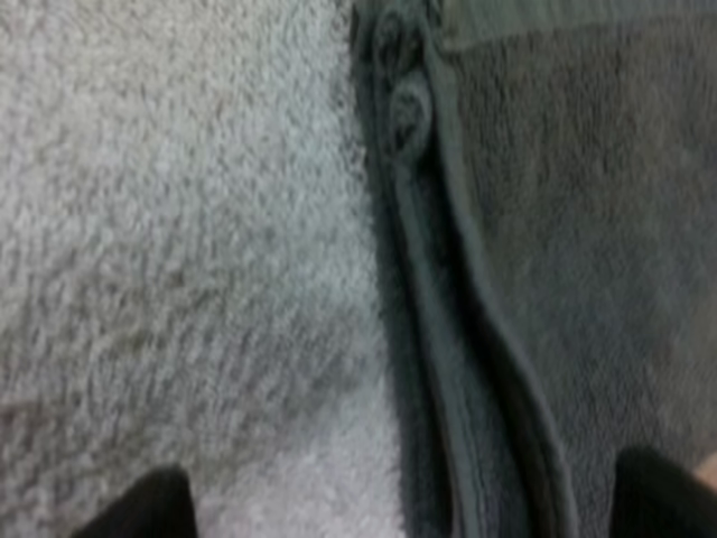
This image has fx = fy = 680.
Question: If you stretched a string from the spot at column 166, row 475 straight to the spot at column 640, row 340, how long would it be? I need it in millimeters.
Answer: 157 millimetres.

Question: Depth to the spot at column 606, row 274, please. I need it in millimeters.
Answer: 192 millimetres.

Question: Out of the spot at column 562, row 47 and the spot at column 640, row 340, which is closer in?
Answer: The spot at column 562, row 47.

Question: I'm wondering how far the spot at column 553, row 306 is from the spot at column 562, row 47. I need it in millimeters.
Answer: 66 millimetres.

